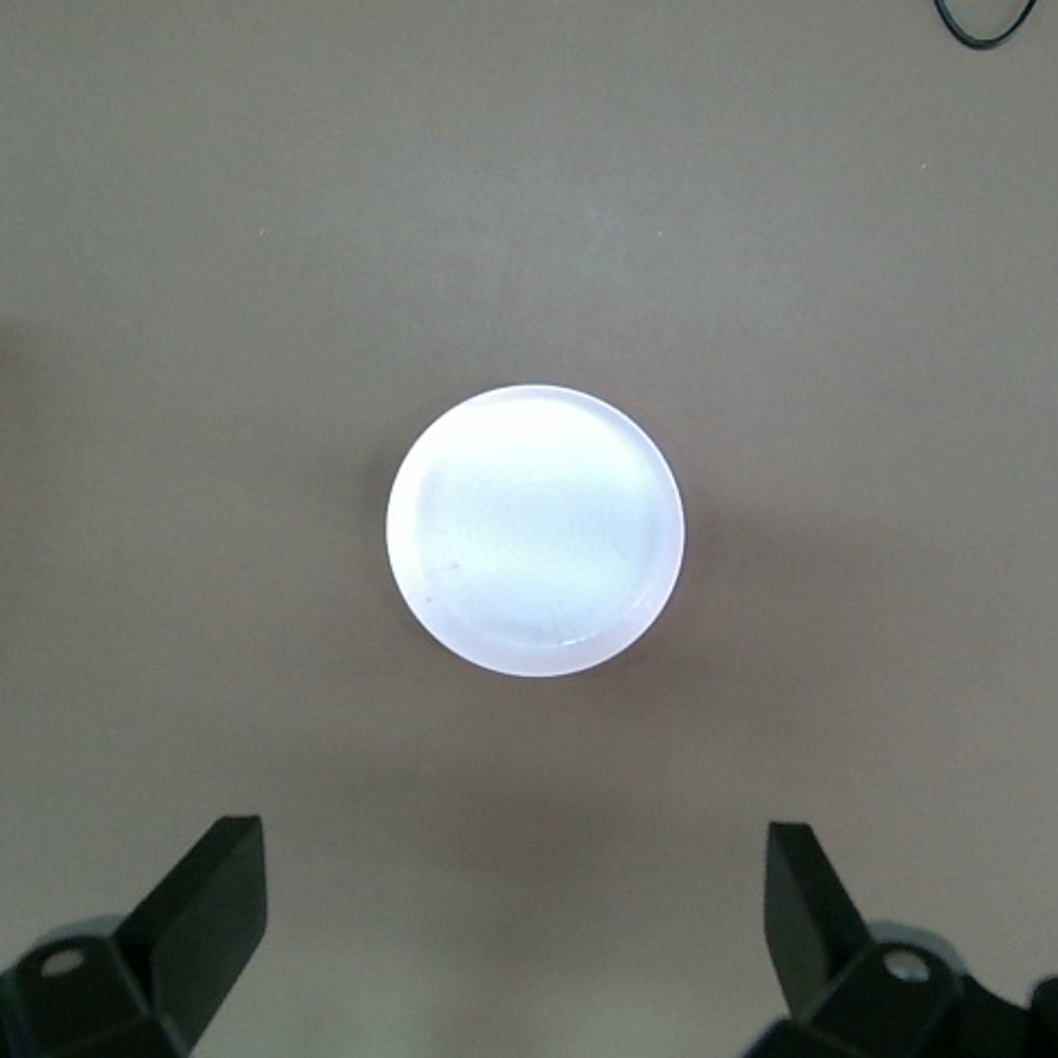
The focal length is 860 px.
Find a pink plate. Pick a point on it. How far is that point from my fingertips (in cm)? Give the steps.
Where the fingertips would meet: at (524, 843), depth ~ 16.4 cm
Pink plate: at (534, 532), depth ~ 54.7 cm
Forward = object depth - fingertip depth = 54.7 - 16.4 = 38.3 cm
Right of the fingertips ~ -1.9 cm
Down from the fingertips ~ -6.0 cm
Total distance = sqrt(forward**2 + right**2 + down**2) = sqrt(38.3**2 + (-1.9)**2 + (-6.0)**2) = 38.8 cm
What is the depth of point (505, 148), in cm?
50.4
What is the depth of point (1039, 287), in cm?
51.5
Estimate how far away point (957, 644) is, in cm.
56.0
